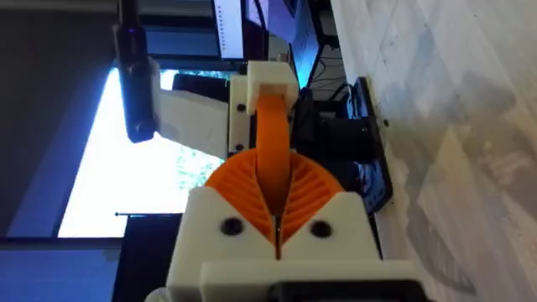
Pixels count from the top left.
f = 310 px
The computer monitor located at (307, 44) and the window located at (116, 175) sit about two hundred forty-seven centimetres from each other.
